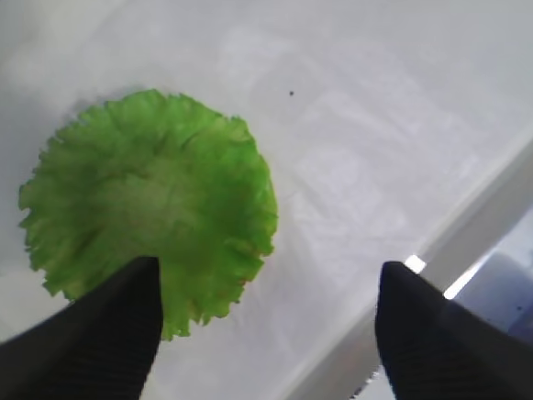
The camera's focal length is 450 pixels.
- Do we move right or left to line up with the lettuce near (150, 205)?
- Left.
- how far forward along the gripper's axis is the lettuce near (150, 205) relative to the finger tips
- 87 mm.
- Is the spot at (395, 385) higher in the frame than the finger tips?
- No.
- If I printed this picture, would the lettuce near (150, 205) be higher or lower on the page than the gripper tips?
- Higher.
